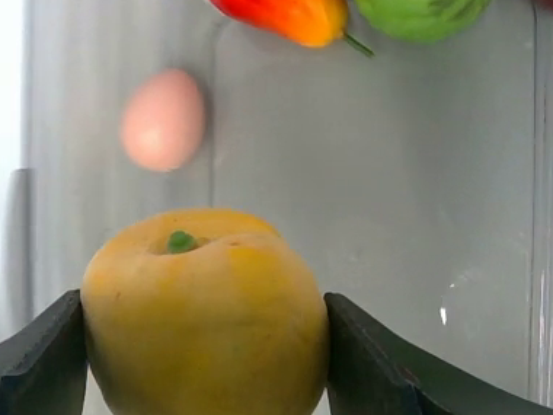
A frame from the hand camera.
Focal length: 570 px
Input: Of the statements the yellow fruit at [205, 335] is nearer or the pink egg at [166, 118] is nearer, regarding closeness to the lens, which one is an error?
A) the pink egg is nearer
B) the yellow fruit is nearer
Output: A
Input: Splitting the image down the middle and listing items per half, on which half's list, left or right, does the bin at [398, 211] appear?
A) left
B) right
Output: B
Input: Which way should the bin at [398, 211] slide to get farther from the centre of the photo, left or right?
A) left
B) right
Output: B
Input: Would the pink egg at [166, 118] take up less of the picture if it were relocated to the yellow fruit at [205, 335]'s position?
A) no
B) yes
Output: A
